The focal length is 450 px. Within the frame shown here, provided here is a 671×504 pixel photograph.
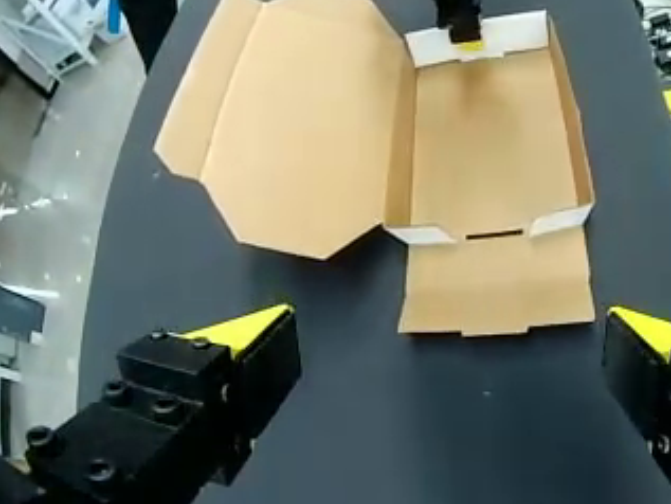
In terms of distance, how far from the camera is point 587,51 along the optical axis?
1.092 feet

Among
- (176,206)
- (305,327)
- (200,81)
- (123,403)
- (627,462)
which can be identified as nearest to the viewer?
(123,403)

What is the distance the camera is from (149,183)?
54.8 cm

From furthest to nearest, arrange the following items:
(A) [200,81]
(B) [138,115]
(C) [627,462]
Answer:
(B) [138,115], (A) [200,81], (C) [627,462]

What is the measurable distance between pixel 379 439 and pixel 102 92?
108.47 inches

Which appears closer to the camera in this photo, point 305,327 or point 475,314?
point 475,314

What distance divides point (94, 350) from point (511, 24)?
1.990ft

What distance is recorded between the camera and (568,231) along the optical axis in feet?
0.990

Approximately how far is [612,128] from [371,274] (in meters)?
0.237

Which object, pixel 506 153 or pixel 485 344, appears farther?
pixel 506 153

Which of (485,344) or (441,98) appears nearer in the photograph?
(485,344)

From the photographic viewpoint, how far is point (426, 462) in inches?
12.11

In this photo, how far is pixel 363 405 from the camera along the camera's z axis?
34.2cm

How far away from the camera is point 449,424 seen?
308 millimetres

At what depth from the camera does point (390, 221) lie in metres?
0.342

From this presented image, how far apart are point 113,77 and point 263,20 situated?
2564 millimetres

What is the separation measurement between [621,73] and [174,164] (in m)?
0.382

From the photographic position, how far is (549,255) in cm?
30.5

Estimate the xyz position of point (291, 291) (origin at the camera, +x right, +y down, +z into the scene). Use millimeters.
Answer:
(-41, 36, 402)

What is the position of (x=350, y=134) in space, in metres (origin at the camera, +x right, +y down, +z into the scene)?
(0.011, -0.092, 0.346)

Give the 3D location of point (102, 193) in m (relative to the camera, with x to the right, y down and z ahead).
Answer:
(-1.176, -0.215, 2.011)

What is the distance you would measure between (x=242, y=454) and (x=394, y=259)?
28.3 cm

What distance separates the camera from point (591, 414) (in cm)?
26.3
